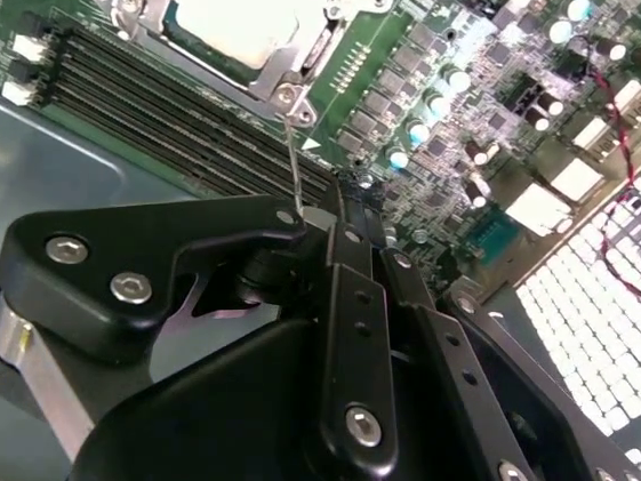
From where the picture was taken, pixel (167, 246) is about 8.3 cm away.
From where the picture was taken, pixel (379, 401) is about 6.8 cm away.
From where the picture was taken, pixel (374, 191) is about 15.7 cm away.
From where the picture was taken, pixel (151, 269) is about 7.7 cm away.
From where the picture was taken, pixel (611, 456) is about 8.4 cm away.
